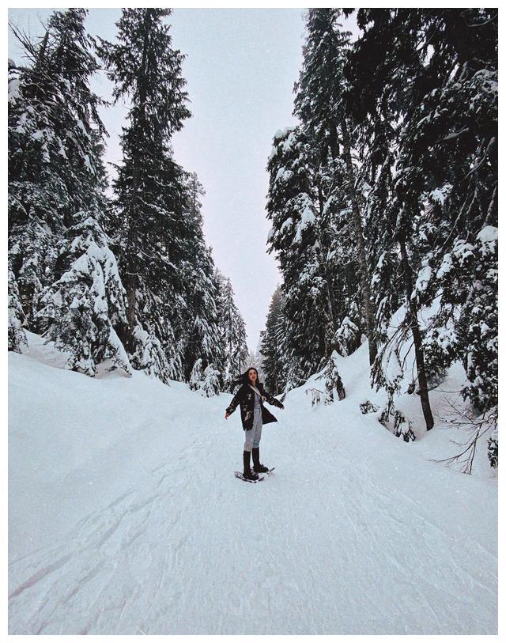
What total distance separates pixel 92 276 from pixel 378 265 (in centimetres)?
829

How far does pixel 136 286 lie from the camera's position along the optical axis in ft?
38.8

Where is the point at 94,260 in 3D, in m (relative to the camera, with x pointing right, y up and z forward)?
(-4.87, 1.87, 7.98)

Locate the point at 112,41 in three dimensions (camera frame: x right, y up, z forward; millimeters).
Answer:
(-4945, 9862, 9164)

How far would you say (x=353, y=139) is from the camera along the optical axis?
698 cm

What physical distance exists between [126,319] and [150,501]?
7.96m

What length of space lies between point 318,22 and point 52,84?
11286 millimetres

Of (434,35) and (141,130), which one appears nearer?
(434,35)

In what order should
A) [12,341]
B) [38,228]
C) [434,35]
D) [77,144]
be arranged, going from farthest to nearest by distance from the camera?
1. [38,228]
2. [77,144]
3. [12,341]
4. [434,35]

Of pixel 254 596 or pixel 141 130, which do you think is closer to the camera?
pixel 254 596

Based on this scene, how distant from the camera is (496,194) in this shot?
3.54 meters

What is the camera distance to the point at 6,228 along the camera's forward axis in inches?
144

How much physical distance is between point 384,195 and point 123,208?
1055cm

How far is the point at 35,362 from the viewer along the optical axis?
6484 millimetres

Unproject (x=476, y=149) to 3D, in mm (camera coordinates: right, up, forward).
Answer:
(3311, 2543, 3855)

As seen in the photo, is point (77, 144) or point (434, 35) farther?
point (77, 144)

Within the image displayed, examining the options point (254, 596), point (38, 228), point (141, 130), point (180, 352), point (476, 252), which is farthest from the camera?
point (180, 352)

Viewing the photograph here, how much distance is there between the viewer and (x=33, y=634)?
6.72 feet

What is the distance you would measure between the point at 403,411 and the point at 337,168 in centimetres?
1127

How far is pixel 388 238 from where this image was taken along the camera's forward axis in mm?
6328

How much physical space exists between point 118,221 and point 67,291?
4.73 meters

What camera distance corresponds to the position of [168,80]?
37.6 ft

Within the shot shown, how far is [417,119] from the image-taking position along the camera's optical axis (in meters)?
4.39
